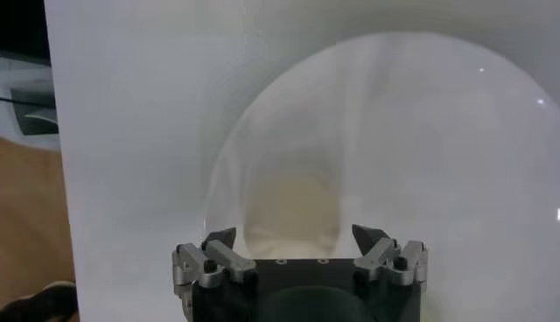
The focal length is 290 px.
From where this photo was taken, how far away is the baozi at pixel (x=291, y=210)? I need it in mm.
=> 250
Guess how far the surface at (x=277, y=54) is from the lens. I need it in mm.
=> 237
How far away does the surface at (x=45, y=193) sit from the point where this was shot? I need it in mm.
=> 973
